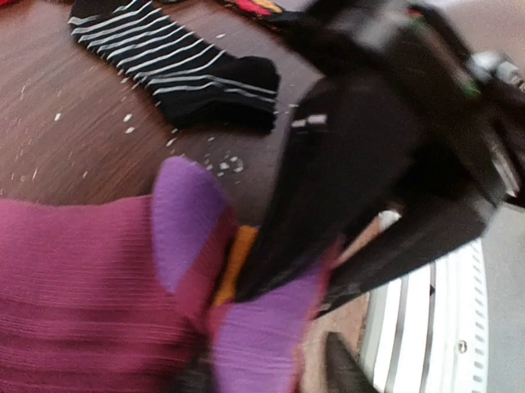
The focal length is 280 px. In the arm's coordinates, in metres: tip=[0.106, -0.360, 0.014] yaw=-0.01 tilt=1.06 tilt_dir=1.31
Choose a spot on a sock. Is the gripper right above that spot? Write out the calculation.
Sock: pixel (198, 83)
Spot straight below the gripper: (263, 346)
Offset right in the image ≈ -0.049 m
Offset up in the image ≈ 0.140 m
Image right, in the arm's axes = (cos(yaw), sin(yaw)) = (cos(-0.01), sin(-0.01)) = (1.000, -0.010)
Image up, in the arm's axes = (-sin(yaw), cos(yaw)) = (0.010, 1.000)
Move = offset right · image right + offset up · image up = -0.049 · (1.000, -0.010) + 0.140 · (0.010, 1.000) = (-0.048, 0.140) m
Target = tip + move = (0.106, -0.360) + (-0.048, 0.140) = (0.058, -0.220) m
Length of the move = √((-0.048)² + 0.140²) = 0.148 m
Lined up (within 0.02 m)? 0.148 ≥ 0.02, so no
